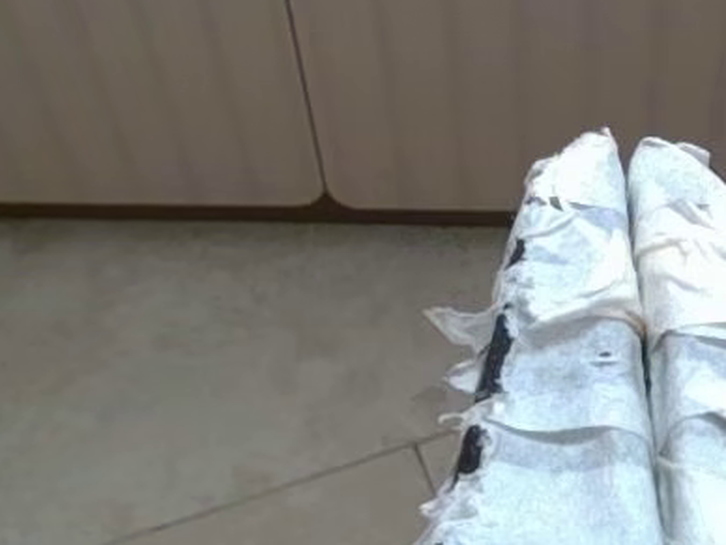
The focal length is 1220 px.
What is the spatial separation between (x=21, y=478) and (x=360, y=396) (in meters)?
0.245

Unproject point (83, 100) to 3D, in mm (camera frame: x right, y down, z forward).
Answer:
(-197, -124, 916)

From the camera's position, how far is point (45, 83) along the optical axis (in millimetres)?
907

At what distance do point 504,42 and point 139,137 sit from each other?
11.49 inches

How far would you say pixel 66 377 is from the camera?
958 millimetres

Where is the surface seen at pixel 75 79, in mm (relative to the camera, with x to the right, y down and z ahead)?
(-199, -137, 899)

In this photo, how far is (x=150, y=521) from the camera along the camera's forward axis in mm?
868

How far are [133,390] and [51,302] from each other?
118 millimetres

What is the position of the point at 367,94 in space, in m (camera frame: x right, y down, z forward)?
(0.007, -0.126, 0.875)

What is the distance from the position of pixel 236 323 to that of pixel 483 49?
0.979 ft

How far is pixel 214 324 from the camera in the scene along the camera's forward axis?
0.975 meters

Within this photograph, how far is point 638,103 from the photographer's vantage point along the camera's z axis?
84.6cm

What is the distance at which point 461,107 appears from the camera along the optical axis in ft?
2.863

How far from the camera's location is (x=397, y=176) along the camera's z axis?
938 millimetres

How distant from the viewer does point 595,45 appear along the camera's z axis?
0.813m

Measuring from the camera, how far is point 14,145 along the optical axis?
96.3 centimetres

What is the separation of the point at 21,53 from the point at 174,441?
294 mm
